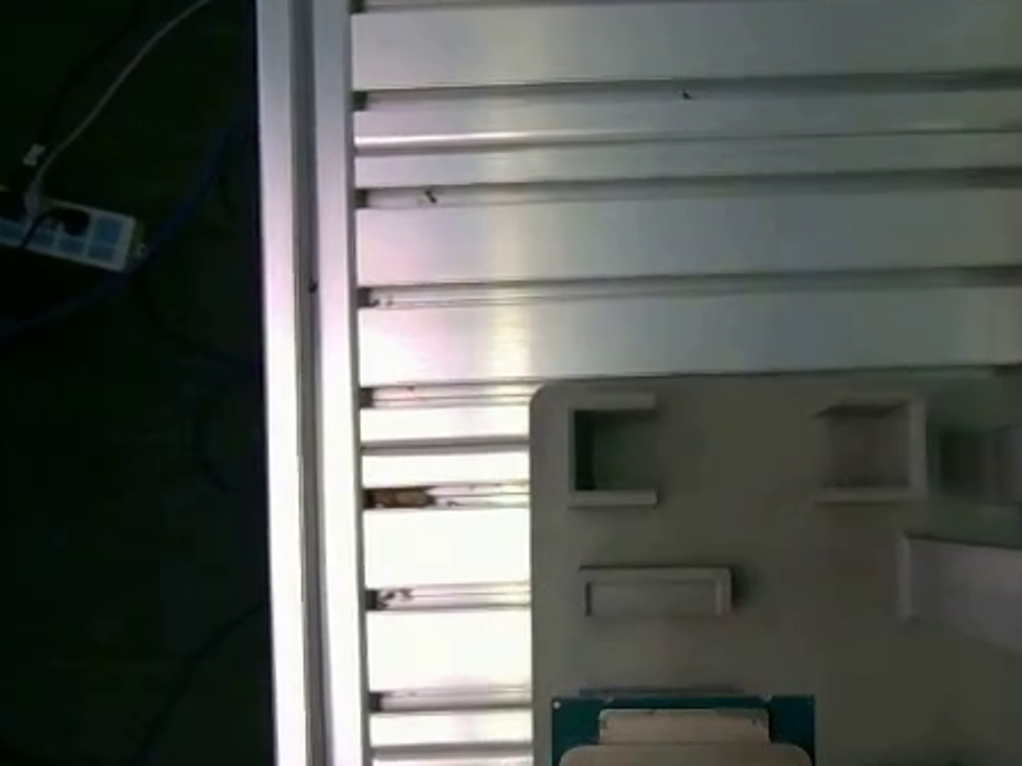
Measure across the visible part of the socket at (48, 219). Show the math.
True size ≈ 7.4 cm
Endpoints: (40, 254), (53, 199)
Size in pixels = sqrt((53 - 40)^2 + (254 - 199)^2) = 57 px
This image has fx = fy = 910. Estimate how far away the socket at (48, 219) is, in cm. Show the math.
Depth = focal length * true size / size in pixels = 910 * 7.4 / 57 = 118.1 cm
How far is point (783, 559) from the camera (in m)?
0.35
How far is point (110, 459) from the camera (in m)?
1.16
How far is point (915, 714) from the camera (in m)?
0.35
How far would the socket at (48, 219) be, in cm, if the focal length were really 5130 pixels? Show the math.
Depth = focal length * true size / size in pixels = 5130 * 7.4 / 57 = 666.0 cm
